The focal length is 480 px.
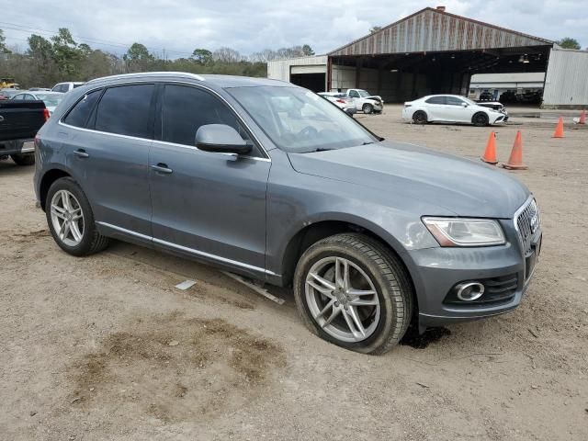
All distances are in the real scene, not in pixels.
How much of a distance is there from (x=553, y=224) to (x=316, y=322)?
4145mm

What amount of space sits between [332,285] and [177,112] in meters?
1.92

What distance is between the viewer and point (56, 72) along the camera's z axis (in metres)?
76.6

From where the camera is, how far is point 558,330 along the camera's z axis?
11.3ft

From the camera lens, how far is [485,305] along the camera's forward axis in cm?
285

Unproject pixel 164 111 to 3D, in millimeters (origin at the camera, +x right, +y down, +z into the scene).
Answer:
(-1071, -903, 3943)

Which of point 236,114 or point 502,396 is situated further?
point 236,114

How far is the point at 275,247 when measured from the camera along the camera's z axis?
3.30 m

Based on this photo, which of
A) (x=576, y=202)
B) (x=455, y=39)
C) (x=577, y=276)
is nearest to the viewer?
(x=577, y=276)

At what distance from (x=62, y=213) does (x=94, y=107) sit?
3.70ft

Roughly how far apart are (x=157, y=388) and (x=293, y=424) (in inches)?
33.6

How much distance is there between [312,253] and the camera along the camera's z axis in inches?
124

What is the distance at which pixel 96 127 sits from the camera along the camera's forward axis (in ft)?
14.5

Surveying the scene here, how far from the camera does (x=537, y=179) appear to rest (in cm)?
890

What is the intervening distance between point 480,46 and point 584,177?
32.3 metres

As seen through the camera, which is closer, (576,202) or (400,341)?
(400,341)

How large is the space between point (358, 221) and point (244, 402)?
1.24 meters

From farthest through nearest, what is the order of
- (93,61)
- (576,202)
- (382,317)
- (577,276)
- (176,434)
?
(93,61) > (576,202) > (577,276) > (382,317) > (176,434)

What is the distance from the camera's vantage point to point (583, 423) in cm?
253

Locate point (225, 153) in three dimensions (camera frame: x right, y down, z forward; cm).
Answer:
(-50, -49, 347)

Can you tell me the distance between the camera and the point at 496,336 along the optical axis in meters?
3.38

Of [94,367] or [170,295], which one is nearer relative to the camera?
[94,367]

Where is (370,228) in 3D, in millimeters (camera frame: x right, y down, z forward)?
(463, 47, 2867)
